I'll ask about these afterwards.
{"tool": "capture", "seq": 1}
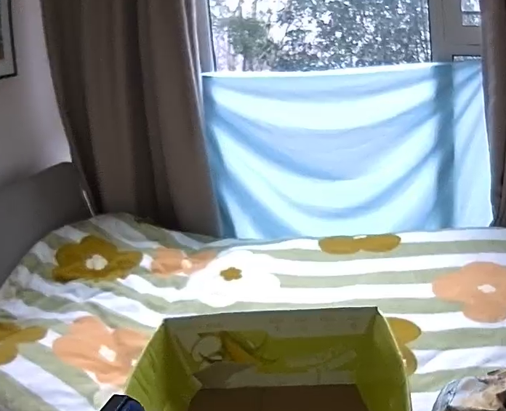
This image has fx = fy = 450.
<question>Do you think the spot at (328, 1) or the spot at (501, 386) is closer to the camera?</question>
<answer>spot at (501, 386)</answer>
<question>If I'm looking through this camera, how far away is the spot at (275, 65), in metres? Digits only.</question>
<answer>1.72</answer>
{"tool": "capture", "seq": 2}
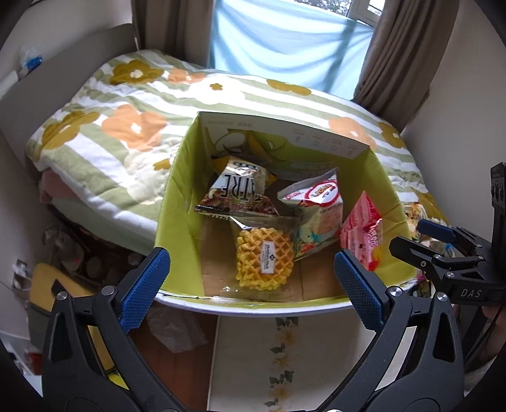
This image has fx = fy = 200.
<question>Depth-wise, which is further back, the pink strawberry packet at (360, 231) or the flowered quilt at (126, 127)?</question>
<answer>flowered quilt</answer>
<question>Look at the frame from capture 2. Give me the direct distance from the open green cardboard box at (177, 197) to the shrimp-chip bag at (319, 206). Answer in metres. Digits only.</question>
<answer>0.18</answer>
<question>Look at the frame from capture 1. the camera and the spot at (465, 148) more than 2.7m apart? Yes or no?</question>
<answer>No</answer>
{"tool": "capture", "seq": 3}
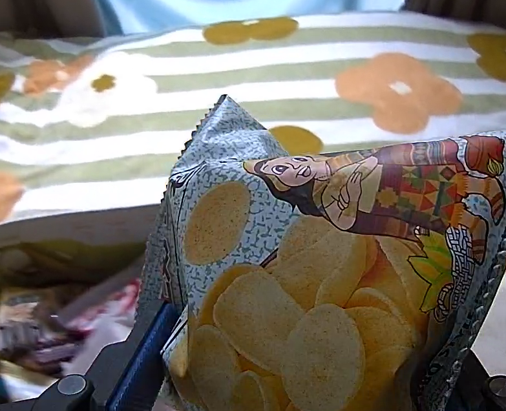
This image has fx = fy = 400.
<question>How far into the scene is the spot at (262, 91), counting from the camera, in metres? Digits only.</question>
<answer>0.89</answer>
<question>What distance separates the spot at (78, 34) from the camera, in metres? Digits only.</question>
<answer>1.31</answer>
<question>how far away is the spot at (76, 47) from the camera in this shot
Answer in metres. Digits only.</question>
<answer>1.22</answer>
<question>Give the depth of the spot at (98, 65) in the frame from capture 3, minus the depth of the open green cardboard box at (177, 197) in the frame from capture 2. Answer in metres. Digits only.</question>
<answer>0.81</answer>
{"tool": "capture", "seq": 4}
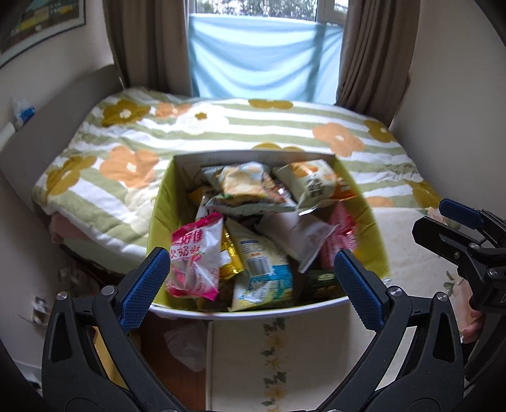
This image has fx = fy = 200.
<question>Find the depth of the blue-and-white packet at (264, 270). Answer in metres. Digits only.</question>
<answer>0.23</answer>
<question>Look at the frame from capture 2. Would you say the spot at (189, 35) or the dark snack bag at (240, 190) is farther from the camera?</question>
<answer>spot at (189, 35)</answer>
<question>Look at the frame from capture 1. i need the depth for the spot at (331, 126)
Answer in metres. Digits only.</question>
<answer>1.70</answer>
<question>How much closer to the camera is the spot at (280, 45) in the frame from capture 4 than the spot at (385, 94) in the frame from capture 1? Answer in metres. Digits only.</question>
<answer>0.53</answer>
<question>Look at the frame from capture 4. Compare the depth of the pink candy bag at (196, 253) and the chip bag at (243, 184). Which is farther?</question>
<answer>chip bag</answer>
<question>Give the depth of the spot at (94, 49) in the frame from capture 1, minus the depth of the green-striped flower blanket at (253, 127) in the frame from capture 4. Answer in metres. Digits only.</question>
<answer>0.67</answer>
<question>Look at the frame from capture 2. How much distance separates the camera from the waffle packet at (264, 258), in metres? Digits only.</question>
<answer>0.24</answer>
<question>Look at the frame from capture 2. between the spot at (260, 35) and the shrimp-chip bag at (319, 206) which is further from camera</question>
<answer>spot at (260, 35)</answer>
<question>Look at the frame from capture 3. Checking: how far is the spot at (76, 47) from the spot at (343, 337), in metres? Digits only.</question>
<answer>1.44</answer>
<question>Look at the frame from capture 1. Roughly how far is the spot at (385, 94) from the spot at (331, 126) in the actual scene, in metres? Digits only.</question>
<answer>0.24</answer>
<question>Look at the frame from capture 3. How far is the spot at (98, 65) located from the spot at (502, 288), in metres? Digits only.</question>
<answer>1.08</answer>
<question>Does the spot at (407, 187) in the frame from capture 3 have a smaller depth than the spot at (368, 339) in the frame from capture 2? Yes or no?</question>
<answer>Yes</answer>
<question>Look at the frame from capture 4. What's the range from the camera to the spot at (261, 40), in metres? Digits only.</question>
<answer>1.05</answer>
